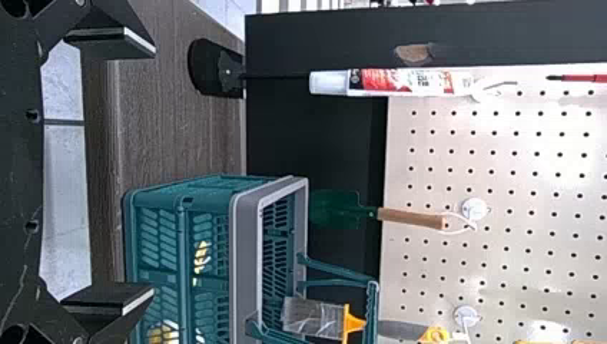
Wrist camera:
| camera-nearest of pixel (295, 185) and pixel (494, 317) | pixel (295, 185) |
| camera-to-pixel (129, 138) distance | 32.9 cm |
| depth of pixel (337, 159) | 55.7 cm |
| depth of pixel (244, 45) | 60.1 cm |
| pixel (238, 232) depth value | 29.4 cm |
